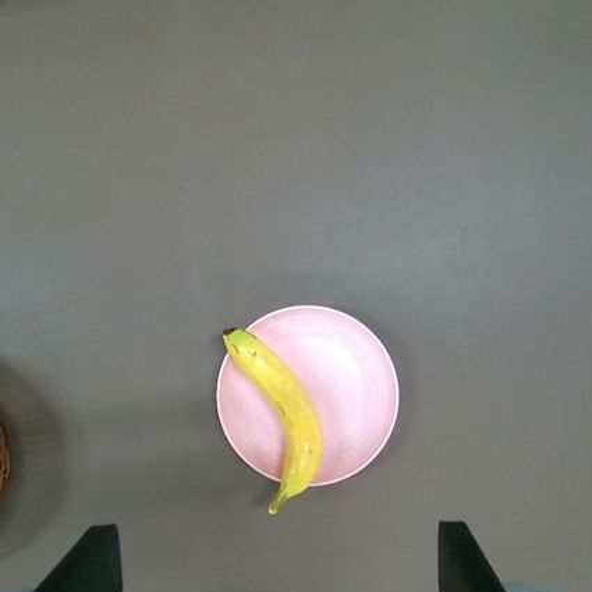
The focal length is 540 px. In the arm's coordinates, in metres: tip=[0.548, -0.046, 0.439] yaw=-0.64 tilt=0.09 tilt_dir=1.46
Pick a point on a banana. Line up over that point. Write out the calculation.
Banana: at (258, 361)
Going straight down, the gripper lands at: (321, 376)
Gap right in the picture ≈ -0.063 m
Gap up in the picture ≈ 0.021 m
Picture right, in the arm's axes = (cos(yaw), sin(yaw)) = (cos(-0.64), sin(-0.64)) = (0.802, -0.597)
Picture up, in the arm's axes = (-sin(yaw), cos(yaw)) = (0.597, 0.802)
Move = gap right * picture right + gap up * picture up = -0.063 * (0.802, -0.597) + 0.021 * (0.597, 0.802) = (-0.038, 0.054) m
New position = tip + move = (0.548, -0.046) + (-0.038, 0.054) = (0.510, 0.008) m
Distance to move = sqrt((-0.038)^2 + 0.054^2) = 0.066 m
Lined up already (within 0.02 m)? 0.066 >= 0.02, so no
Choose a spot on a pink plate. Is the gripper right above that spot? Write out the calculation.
Pink plate: at (341, 362)
Going straight down, the gripper lands at: (321, 376)
Gap right in the picture ≈ 0.024 m
Gap up in the picture ≈ 0.015 m
Picture right, in the arm's axes = (cos(yaw), sin(yaw)) = (cos(-0.64), sin(-0.64)) = (0.802, -0.597)
Picture up, in the arm's axes = (-sin(yaw), cos(yaw)) = (0.597, 0.802)
Move = gap right * picture right + gap up * picture up = 0.024 * (0.802, -0.597) + 0.015 * (0.597, 0.802) = (0.028, -0.002) m
New position = tip + move = (0.548, -0.046) + (0.028, -0.002) = (0.576, -0.048) m
Distance to move = sqrt(0.028^2 + (-0.002)^2) = 0.028 m
Lined up (within 0.02 m)? 0.028 >= 0.02, so no
